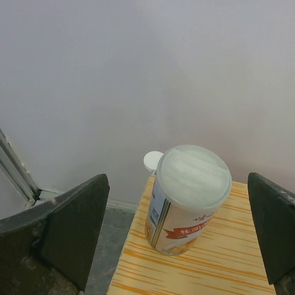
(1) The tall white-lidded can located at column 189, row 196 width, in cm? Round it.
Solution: Approximately 6 cm.
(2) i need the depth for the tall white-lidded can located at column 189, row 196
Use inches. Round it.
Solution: Somewhere near 8 in.
